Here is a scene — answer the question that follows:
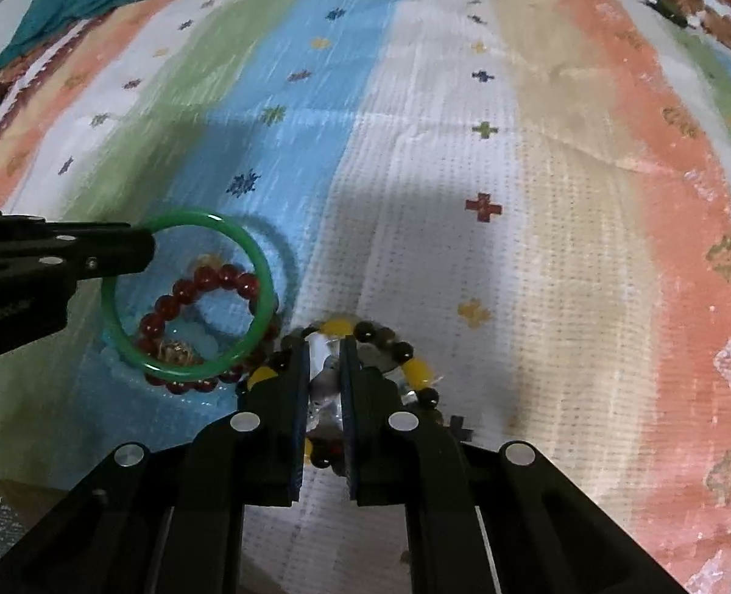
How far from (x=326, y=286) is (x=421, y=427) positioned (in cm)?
11.3

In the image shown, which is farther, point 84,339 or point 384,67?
point 384,67

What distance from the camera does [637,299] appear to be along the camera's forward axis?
16.6cm

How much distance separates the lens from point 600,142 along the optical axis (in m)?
0.207

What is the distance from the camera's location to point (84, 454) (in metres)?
0.150

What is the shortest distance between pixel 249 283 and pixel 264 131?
11.7 cm

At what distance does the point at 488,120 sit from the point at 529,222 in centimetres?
8.1

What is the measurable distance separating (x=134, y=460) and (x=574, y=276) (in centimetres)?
19.6

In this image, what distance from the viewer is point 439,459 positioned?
0.070m

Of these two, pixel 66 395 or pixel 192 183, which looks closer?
pixel 66 395

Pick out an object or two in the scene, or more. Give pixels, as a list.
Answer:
- dark red bead bracelet (203, 284)
- pale bead bracelet (325, 400)
- yellow-and-dark bead bracelet (420, 373)

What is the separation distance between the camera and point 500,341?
0.166 metres

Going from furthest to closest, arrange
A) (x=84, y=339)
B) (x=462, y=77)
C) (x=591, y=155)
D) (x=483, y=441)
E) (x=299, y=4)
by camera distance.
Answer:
(x=299, y=4), (x=462, y=77), (x=591, y=155), (x=84, y=339), (x=483, y=441)

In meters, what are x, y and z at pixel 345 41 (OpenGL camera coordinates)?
(-0.013, 0.221, -0.272)

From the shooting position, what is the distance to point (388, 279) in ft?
0.597

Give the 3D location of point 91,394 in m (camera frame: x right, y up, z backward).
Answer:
(-0.150, -0.059, -0.163)

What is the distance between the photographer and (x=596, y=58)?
25.1 centimetres

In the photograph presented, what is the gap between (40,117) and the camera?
0.941 ft
